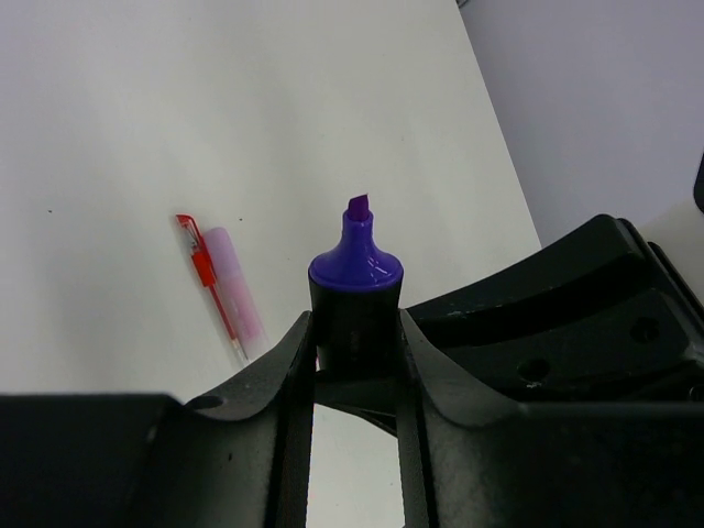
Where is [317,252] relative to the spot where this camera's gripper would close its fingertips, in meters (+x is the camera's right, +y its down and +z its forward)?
(-0.041, -0.033, 0.305)

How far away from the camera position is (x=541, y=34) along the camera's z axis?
2.496ft

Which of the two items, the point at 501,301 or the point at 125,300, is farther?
the point at 125,300

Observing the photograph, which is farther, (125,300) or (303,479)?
(125,300)

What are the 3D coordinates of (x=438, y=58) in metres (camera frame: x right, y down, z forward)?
(0.132, -0.341, 0.704)

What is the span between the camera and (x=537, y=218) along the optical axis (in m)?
0.837

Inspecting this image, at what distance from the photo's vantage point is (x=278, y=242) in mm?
426

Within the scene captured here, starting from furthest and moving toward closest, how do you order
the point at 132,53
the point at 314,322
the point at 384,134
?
the point at 384,134
the point at 132,53
the point at 314,322

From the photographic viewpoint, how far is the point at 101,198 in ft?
1.090

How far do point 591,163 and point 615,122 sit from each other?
0.241 feet

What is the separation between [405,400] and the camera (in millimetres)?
99

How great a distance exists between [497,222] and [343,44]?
1.174 feet

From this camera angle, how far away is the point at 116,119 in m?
0.353

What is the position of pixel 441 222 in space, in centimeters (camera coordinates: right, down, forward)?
(11.6, -6.1, 60.3)

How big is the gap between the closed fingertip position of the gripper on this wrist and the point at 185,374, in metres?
0.245

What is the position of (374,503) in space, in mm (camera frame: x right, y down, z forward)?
(16, 236, 425)

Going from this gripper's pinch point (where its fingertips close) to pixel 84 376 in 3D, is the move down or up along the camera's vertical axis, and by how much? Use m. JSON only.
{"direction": "down", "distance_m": 0.059}

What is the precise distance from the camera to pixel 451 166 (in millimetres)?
653

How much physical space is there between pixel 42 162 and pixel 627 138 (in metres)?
0.793

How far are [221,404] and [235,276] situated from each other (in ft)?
1.025

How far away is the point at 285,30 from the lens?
1.642 feet

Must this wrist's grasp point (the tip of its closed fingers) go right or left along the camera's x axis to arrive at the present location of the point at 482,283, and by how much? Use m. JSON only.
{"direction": "right", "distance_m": 0.049}

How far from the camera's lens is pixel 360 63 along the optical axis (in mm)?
572

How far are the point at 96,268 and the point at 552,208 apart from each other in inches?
29.85

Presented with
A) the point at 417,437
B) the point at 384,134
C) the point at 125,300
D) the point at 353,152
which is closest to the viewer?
the point at 417,437

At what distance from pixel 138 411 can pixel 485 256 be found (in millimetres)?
654

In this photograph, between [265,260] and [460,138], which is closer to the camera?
[265,260]
